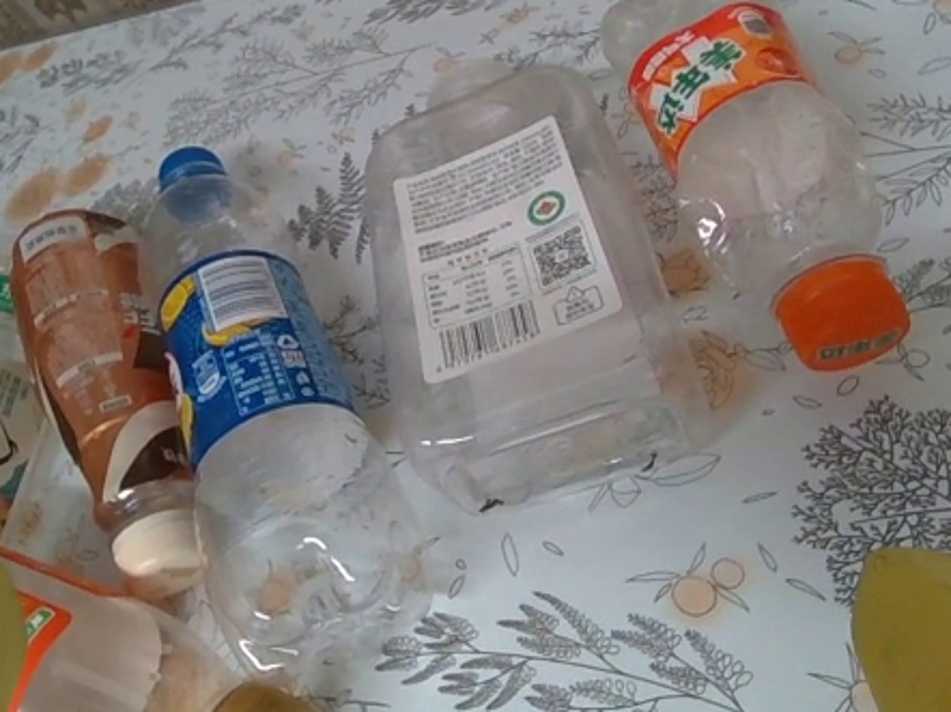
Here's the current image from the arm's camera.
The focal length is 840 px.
**Question:** If the white label seen at (511,274) and the blue-capped bottle seen at (304,517) swapped places, which way would the blue-capped bottle seen at (304,517) have to move across the image, right or left?
**Answer:** right

**Question:** If objects were handed over in order from the top of the image to the bottom, which of the white label seen at (511,274) or the blue-capped bottle seen at (304,517) would be handed over first?
**Answer:** the white label

**Question:** Would the blue-capped bottle seen at (304,517) sit on the left once the photo is rotated through 180 degrees?
**Answer:** no

**Question:** If each object's y is its pixel distance from the top edge of the image, which is farther from zero, the blue-capped bottle seen at (304,517) or the white label seen at (511,274)?
**Answer:** the blue-capped bottle

